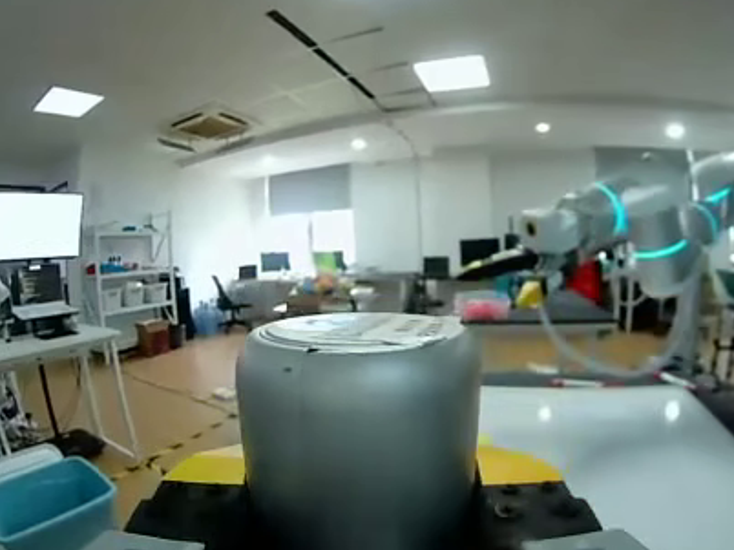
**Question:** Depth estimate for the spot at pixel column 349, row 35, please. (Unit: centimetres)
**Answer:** around 242.5 centimetres

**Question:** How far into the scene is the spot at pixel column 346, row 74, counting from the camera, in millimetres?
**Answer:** around 3076 millimetres

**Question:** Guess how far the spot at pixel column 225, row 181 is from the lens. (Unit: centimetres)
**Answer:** around 555.5 centimetres

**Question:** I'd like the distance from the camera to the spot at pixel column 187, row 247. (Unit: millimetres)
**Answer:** around 5003 millimetres

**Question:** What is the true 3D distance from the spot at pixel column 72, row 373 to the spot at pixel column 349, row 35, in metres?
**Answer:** around 4.001 metres

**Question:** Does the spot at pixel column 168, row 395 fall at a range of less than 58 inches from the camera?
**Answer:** nope

